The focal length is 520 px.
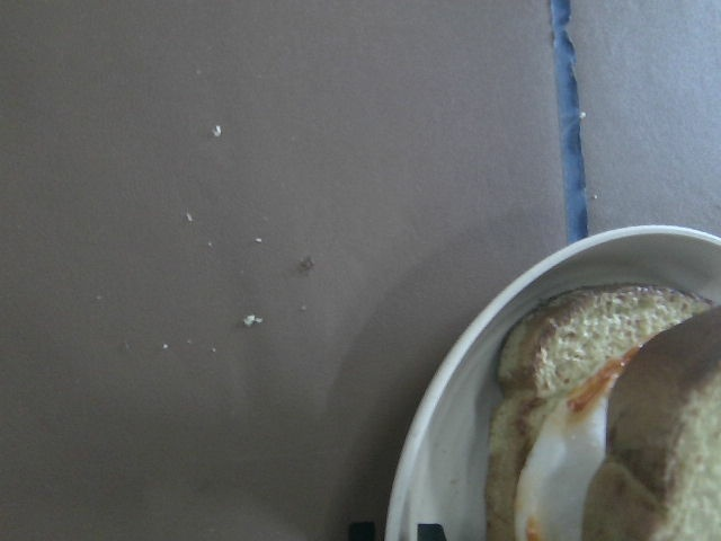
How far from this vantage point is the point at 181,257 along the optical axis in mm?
152

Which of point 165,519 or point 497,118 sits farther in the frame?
point 497,118

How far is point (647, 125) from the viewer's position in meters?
0.21

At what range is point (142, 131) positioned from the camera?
0.15 metres

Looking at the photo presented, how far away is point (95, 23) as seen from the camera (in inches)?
5.79

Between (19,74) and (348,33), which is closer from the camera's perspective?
(19,74)

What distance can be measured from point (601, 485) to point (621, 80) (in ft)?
0.51

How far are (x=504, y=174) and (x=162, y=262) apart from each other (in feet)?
0.39

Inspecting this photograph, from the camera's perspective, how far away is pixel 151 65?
15.1 cm

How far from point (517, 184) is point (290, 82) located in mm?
87

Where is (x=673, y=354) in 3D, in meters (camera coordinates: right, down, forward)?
(0.077, 0.020, 0.129)

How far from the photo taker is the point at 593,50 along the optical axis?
0.20 m

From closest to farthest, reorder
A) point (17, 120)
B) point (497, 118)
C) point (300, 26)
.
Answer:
point (17, 120) → point (300, 26) → point (497, 118)

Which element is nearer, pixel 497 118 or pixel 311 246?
pixel 311 246

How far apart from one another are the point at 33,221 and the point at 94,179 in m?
0.02

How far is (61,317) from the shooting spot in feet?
0.46

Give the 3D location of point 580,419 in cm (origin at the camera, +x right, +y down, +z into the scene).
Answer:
(6.1, 4.1, 14.6)

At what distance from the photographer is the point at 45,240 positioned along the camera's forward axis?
0.14 metres

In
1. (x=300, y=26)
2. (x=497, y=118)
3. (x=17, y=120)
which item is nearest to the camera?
(x=17, y=120)

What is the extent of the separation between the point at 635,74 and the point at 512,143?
0.07 meters

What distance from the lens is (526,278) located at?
162 millimetres

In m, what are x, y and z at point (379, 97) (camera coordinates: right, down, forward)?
(0.006, -0.058, 0.174)

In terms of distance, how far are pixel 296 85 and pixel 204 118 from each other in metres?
0.03
